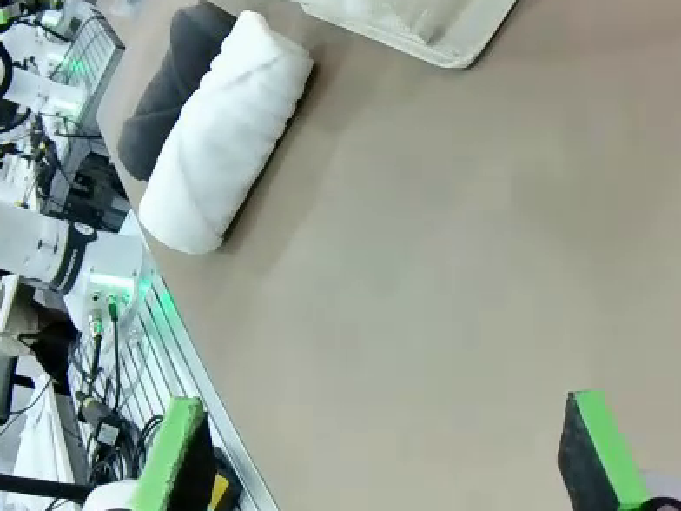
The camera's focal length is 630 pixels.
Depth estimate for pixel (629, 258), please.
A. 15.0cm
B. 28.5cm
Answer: B
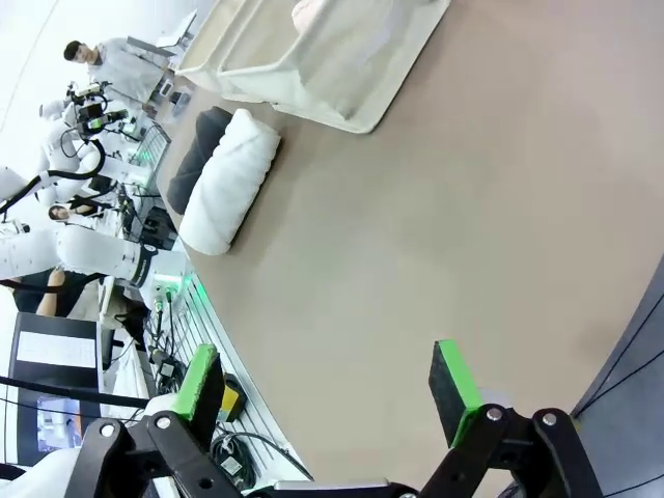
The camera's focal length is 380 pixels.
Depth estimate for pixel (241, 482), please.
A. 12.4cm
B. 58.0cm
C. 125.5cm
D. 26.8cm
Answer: B
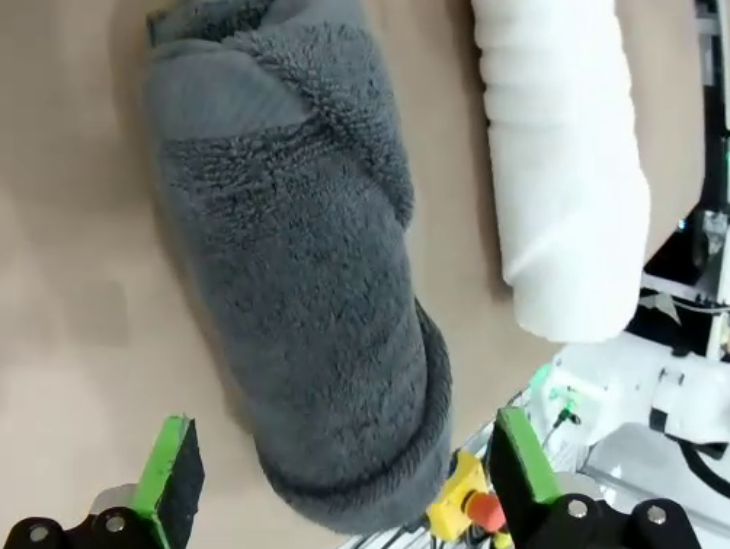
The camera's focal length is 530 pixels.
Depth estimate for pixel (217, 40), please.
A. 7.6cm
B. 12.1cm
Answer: B
